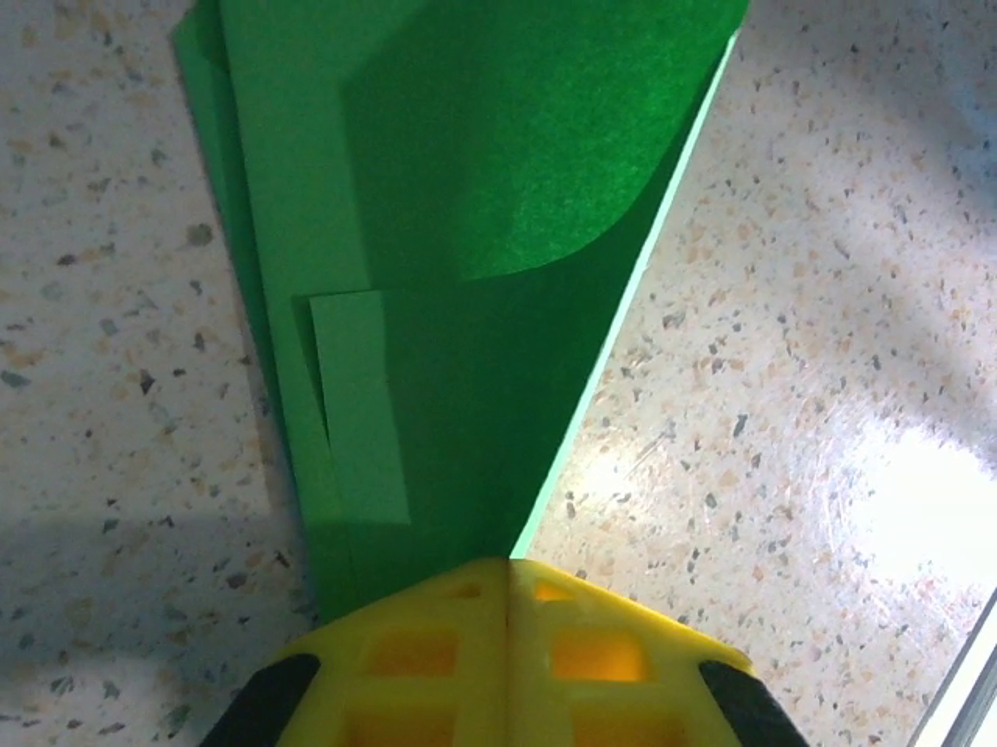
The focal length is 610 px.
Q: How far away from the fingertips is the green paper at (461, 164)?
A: 0.070 meters
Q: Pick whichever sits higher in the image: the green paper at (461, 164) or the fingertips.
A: the green paper at (461, 164)
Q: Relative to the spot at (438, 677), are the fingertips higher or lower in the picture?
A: higher
